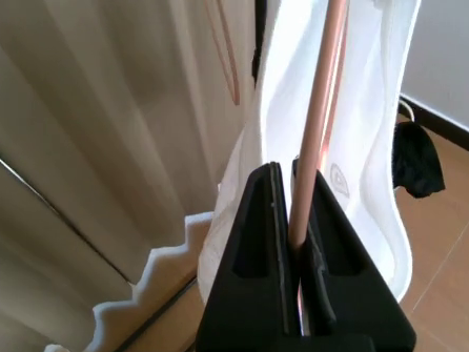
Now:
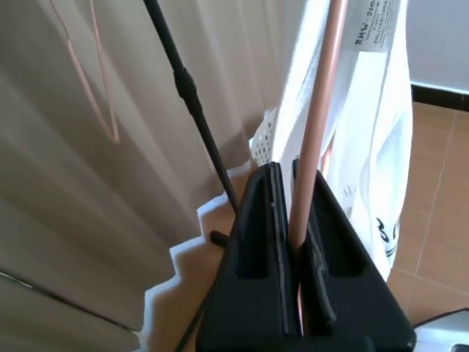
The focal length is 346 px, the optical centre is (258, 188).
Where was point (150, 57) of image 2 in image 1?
[228, 27]
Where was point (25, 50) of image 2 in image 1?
out of view
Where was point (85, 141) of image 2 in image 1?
[143, 89]
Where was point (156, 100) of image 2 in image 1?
[218, 70]
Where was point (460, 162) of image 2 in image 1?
out of view
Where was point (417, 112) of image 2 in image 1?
[462, 160]
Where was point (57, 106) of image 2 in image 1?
[129, 49]
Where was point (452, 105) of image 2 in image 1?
out of view
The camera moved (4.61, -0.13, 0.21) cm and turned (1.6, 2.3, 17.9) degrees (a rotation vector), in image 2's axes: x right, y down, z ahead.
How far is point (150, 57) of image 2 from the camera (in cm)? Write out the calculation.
In image 1: (228, 27)
Lens distortion: small
With the camera's turn undone = (228, 27) rotated by (-1.6, -2.3, -17.9) degrees = (168, 56)
Parallax in x = 168 - 150 = 18 px
Pixels from centre = 168 - 258 = -90 px
Depth = (focal length × move right - pixels from centre × move ahead) / parallax = (346 × 4.61 - (-90) × 0.21) / 18 = (1595.06 - (-18.9)) / 18 = 1613.96 / 18 = 89.7 cm
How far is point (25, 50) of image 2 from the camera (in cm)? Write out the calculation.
In image 1: out of view, so can't triangulate
Depth by eye ≈ 62.6 cm
